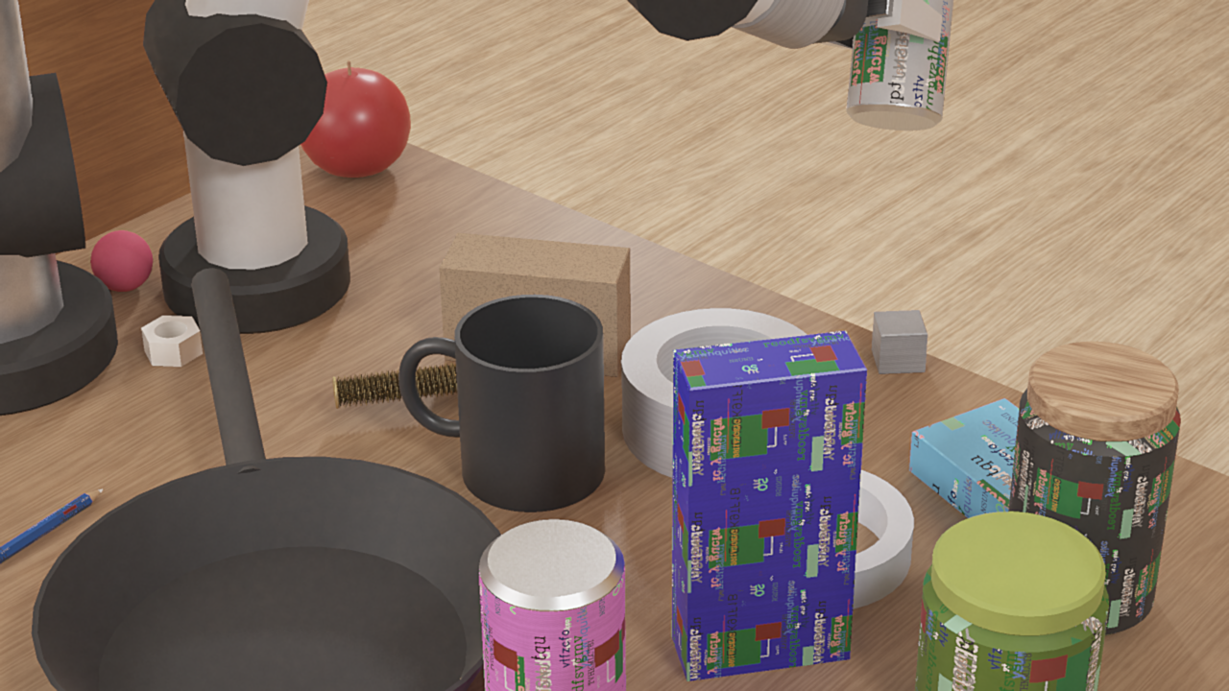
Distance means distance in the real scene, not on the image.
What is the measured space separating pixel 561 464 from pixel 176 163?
69.8cm

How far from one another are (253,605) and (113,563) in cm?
7.5

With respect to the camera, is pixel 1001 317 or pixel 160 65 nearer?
pixel 160 65

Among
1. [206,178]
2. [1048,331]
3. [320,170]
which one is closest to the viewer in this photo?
[206,178]

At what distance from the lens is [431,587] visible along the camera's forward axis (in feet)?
3.900

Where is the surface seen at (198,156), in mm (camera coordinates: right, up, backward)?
(-257, 116, -1385)

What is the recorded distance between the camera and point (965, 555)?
3.467ft

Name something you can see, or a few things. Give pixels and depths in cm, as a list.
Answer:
- mug (519, 413): 121.8 cm
- ball (122, 260): 143.9 cm

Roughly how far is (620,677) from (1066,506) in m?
0.244

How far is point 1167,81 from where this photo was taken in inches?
134.99

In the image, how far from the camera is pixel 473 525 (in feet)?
3.857

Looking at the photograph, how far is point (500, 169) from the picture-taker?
320.0cm

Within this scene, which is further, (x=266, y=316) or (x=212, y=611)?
(x=266, y=316)

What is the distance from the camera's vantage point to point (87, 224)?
1.769 meters

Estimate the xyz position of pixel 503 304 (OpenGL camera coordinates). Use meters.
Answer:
(-0.063, 0.023, -1.269)

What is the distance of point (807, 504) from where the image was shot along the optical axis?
42.64 inches

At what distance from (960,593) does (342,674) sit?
1.036ft

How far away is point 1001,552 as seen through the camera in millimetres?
1058
